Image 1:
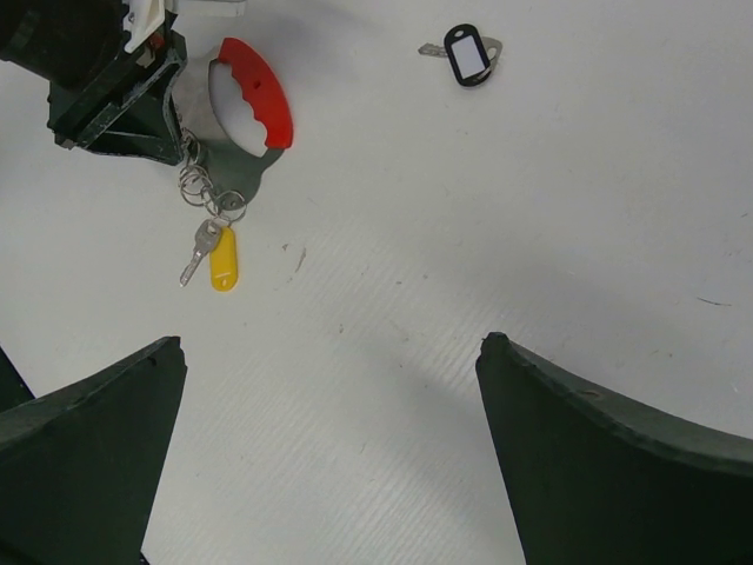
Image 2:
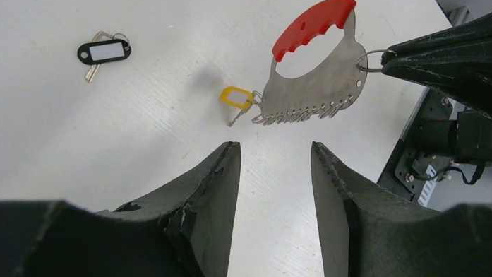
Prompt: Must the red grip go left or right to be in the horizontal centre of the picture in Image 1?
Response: right

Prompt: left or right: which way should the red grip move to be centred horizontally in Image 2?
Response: left

